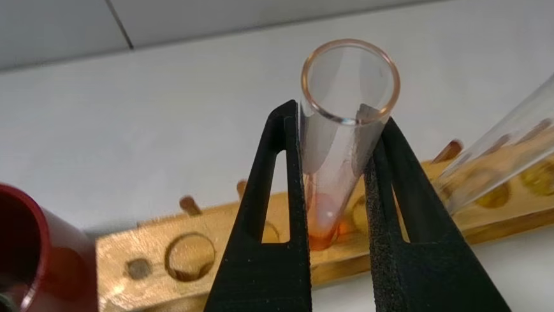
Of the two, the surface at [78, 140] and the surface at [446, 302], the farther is the surface at [78, 140].
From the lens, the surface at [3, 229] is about 24.7 cm away.
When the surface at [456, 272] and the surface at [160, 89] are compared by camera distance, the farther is the surface at [160, 89].
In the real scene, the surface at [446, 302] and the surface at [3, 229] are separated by 25.8 cm, point to point.
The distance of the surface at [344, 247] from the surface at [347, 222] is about 1.2 cm.
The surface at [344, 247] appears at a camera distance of 19.3 cm.
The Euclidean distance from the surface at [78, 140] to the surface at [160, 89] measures 7.4 cm.
